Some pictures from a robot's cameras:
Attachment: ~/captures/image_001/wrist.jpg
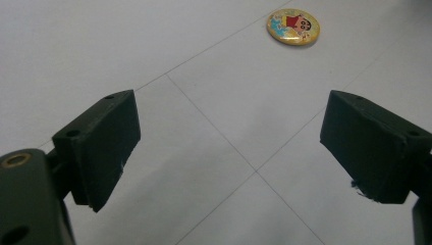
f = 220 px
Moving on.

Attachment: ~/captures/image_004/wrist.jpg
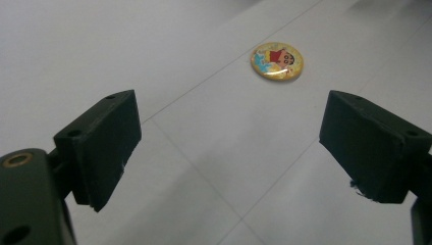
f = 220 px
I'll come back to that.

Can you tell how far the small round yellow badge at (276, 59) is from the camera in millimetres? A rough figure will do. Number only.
185
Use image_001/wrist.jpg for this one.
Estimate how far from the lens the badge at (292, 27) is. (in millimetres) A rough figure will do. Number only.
181
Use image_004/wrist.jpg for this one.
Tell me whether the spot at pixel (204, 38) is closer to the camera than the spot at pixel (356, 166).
No
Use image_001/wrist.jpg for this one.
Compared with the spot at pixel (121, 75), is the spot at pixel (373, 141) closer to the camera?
Yes
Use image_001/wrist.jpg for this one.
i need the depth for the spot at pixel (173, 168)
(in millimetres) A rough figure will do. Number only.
128
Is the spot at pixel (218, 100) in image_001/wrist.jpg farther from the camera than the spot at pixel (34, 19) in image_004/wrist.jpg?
No
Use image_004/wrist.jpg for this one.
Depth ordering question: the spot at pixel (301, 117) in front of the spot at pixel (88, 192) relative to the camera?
No
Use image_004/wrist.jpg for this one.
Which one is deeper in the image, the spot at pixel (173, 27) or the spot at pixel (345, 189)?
spot at pixel (173, 27)
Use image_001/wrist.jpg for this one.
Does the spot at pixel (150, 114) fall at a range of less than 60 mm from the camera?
No
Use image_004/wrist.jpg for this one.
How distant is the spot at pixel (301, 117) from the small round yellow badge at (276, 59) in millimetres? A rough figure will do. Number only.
55
